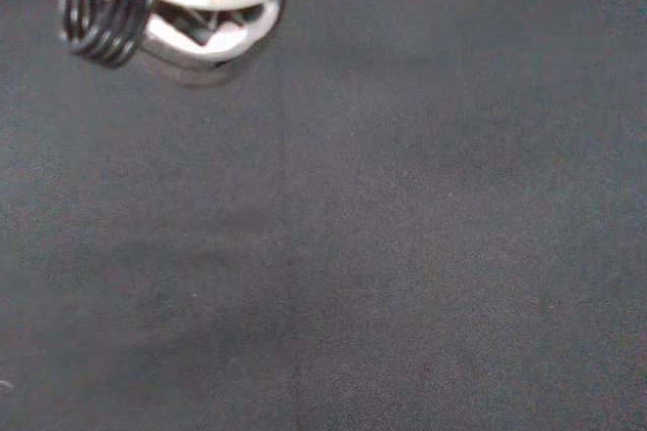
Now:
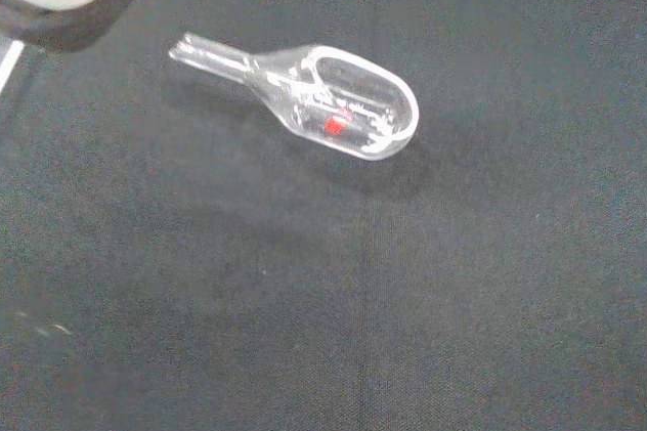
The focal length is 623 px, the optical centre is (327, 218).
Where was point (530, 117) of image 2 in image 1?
[436, 102]
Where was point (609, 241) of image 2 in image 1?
[522, 208]
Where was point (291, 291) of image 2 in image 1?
[223, 311]
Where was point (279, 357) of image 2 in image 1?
[218, 377]
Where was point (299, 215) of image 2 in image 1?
[223, 236]
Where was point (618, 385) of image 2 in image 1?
[545, 345]
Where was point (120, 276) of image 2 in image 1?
[56, 327]
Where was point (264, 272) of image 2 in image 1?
[195, 298]
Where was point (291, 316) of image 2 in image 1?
[225, 336]
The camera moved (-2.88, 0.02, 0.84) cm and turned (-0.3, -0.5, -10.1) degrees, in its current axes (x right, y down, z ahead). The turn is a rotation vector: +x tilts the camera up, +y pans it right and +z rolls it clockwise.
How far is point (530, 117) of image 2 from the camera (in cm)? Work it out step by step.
Same point in image 1: (436, 102)
Lens distortion: small
With the camera's turn undone = (436, 102) rotated by (0.3, 0.5, 10.1) degrees = (461, 120)
Disparity in x = 461 - 530 = -69 px
Pixels from centre = 461 - 327 = 134 px
Depth = (focal length · move right - pixels from centre · move ahead) / disparity = (623 · (-2.88) - 134 · 0.84) / (-69) = (-1794.24 - 112.56) / (-69) = -1906.8 / (-69) = 27.6 cm
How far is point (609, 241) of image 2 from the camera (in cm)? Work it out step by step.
Same point in image 1: (522, 208)
Lens distortion: small
With the camera's turn undone = (522, 208) rotated by (0.3, 0.5, 10.1) degrees = (527, 240)
Disparity in x = 527 - 609 = -82 px
Pixels from centre = 527 - 327 = 200 px
Depth = (focal length · move right - pixels from centre · move ahead) / disparity = (623 · (-2.88) - 200 · 0.84) / (-82) = (-1794.24 - 168) / (-82) = -1962.24 / (-82) = 23.9 cm
